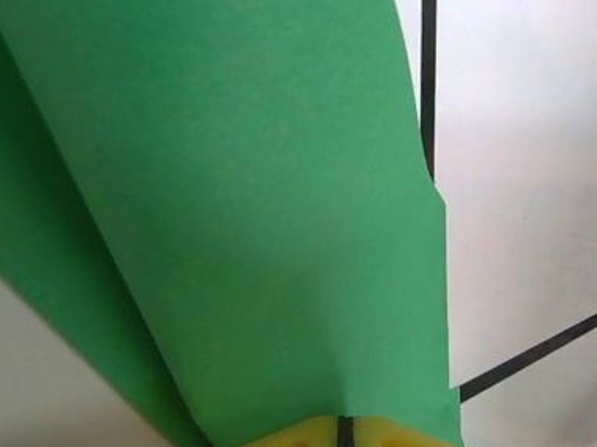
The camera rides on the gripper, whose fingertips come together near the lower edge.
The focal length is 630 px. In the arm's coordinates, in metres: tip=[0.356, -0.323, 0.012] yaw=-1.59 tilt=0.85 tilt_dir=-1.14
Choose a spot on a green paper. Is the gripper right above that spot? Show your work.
Green paper: pixel (230, 120)
Where the gripper would land: (325, 435)
Error right in the image ~ -0.020 m
Error up in the image ~ 0.048 m
Image right, in the arm's axes = (cos(yaw), sin(yaw)) = (cos(-1.59), sin(-1.59)) = (-0.019, -1.000)
Image up, in the arm's axes = (-sin(yaw), cos(yaw)) = (1.000, -0.019)
Move = error right * image right + error up * image up = -0.020 * (-0.019, -1.000) + 0.048 * (1.000, -0.019) = (0.048, 0.019) m
New position = tip + move = (0.356, -0.323) + (0.048, 0.019) = (0.404, -0.304) m
Length of the move = sqrt(0.048**2 + 0.019**2) = 0.052 m
Lined up (within 0.02 m)? 0.052 >= 0.02, so no
